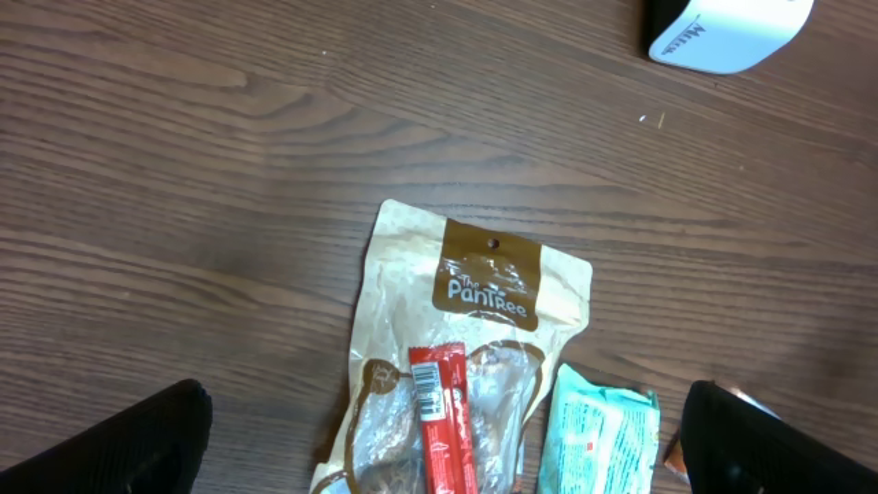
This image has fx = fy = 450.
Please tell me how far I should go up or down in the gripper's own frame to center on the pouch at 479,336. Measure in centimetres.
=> The TCP, moving up or down in the tool frame to center on the pouch at 479,336, needs to go 9.4 centimetres down.
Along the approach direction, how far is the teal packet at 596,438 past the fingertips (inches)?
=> The teal packet at 596,438 lies ahead of the gripper tips, along the gripper axis, by 5.3 inches.
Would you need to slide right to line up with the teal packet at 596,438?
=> yes
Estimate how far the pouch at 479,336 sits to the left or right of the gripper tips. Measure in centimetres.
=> Seen from the wrist camera, the pouch at 479,336 is offset from the fingertips by 2.3 centimetres right.
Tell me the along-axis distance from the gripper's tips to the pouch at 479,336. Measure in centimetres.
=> The remaining forward travel before the fingers are even with the pouch at 479,336 is 14.8 centimetres.
